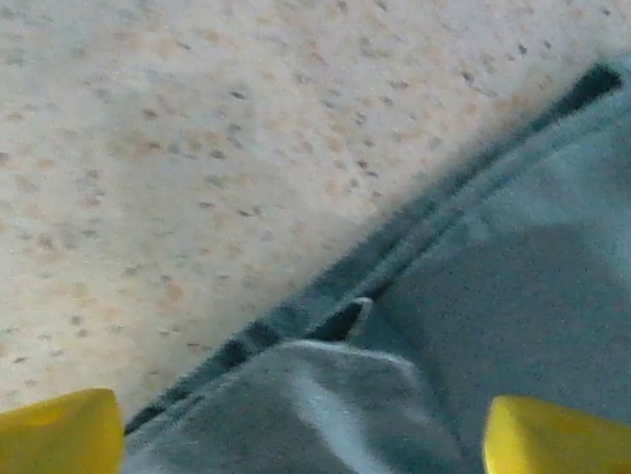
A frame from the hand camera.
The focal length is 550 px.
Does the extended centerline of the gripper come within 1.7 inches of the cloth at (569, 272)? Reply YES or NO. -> NO
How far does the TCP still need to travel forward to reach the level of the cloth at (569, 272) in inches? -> 2.2 inches
